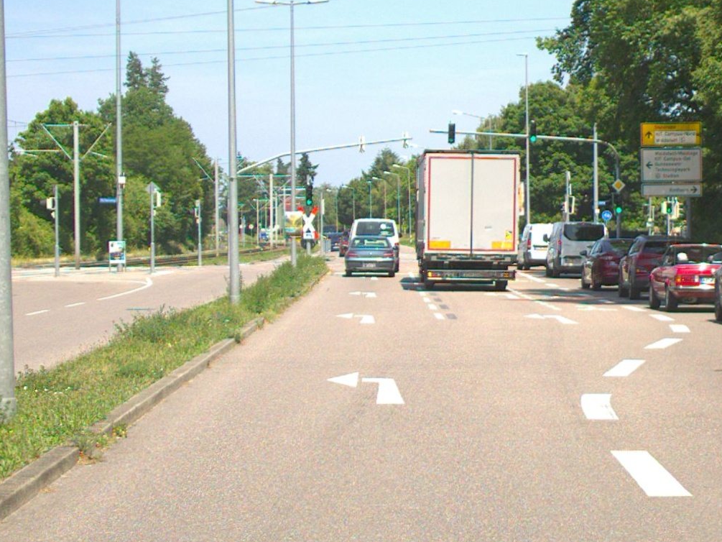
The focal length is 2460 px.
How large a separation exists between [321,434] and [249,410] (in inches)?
98.4

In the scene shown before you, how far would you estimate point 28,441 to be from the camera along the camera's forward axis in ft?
52.5

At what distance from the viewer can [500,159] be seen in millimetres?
65231

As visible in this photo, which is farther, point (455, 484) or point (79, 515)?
point (455, 484)

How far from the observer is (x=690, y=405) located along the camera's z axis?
2203cm

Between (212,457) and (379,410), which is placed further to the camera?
(379,410)

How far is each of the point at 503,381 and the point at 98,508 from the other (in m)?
12.3

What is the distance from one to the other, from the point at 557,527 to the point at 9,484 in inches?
121

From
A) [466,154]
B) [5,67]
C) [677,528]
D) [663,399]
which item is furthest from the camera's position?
[466,154]

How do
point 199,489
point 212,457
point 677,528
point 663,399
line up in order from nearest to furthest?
point 677,528, point 199,489, point 212,457, point 663,399

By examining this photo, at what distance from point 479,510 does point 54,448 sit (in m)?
3.08

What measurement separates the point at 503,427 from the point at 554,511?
6053 mm

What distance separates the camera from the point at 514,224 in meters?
65.4

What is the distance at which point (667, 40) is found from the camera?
79552 mm

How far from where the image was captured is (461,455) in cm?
1724

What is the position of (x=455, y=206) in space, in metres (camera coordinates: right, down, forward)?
(2.52, -1.70, 65.25)

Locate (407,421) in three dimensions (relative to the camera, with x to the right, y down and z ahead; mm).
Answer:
(381, 1217, 20018)

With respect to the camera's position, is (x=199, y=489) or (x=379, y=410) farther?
(x=379, y=410)

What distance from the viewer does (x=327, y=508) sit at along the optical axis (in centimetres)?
1373

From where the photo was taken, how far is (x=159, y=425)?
1975 cm

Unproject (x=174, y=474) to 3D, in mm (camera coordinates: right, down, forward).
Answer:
(-1194, 1288, 15780)

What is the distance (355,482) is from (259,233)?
3127 cm

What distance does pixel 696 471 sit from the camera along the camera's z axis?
53.1 feet
